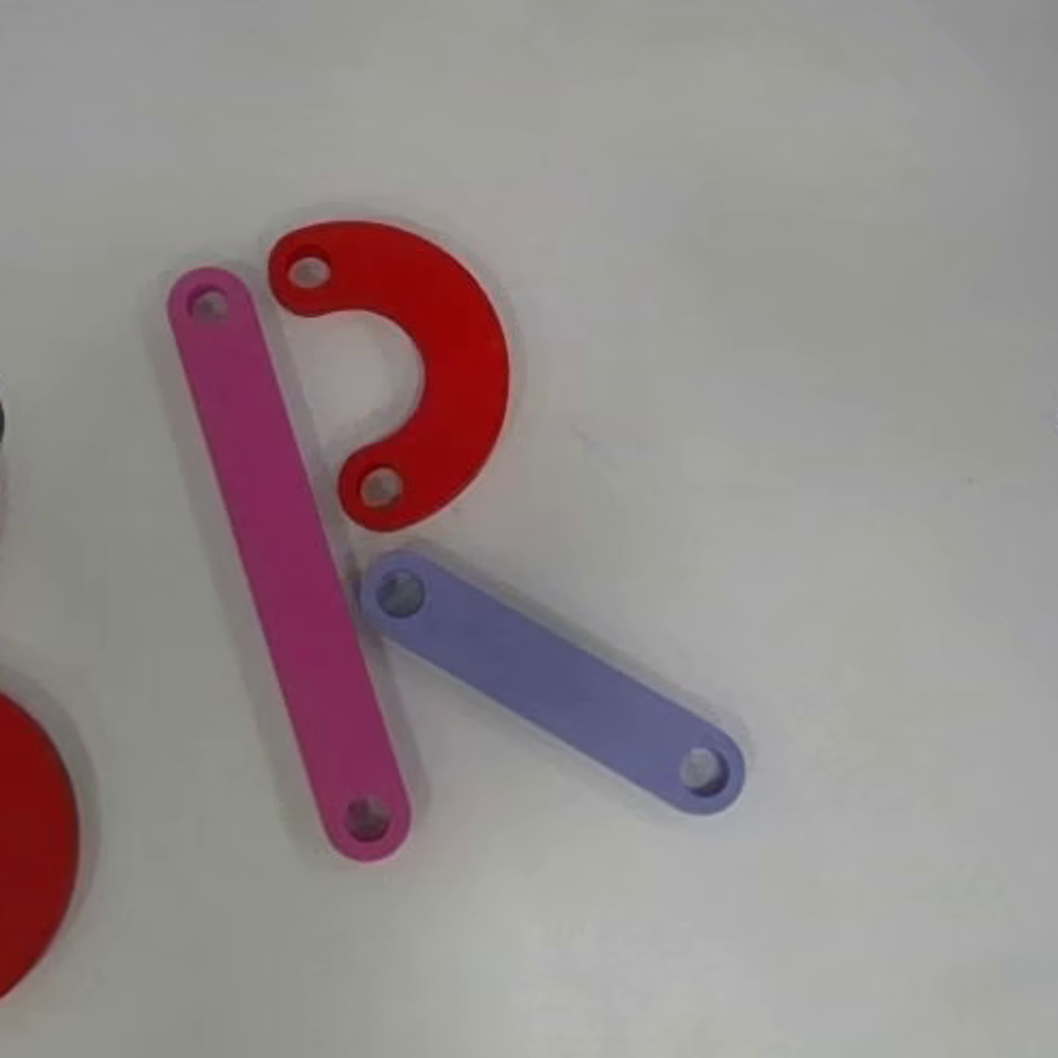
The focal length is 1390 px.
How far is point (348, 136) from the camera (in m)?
0.32
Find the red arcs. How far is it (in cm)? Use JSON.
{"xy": [464, 361], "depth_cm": 29.9}
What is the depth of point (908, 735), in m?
0.29
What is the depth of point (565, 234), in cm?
31.1
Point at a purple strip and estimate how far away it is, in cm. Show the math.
Position in the image: (559, 687)
Edge pixels: (366, 571), (739, 791)
Apparent size = √((739 − 366)² + (791 − 571)²) = 433 px
True size ≈ 8.9 cm
Distance from the camera = focal length × true size ÷ apparent size = 1390 × 8.9 ÷ 433 = 28.6 cm
